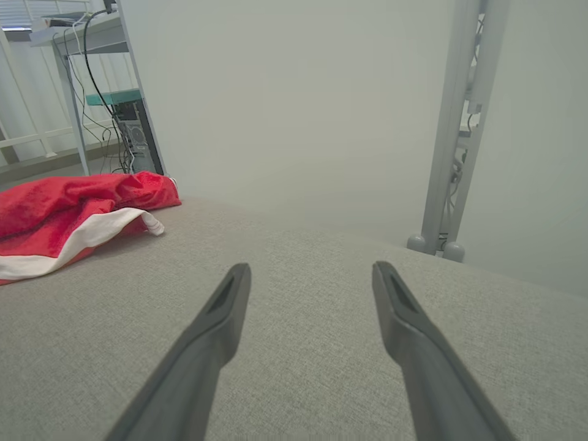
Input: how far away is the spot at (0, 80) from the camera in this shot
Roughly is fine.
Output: 218 cm
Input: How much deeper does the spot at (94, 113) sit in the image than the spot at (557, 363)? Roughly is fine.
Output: 240 cm
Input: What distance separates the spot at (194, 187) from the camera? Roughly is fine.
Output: 112 cm
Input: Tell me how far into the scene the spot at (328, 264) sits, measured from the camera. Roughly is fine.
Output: 34 cm
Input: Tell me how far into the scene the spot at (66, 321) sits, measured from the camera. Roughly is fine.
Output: 28 cm
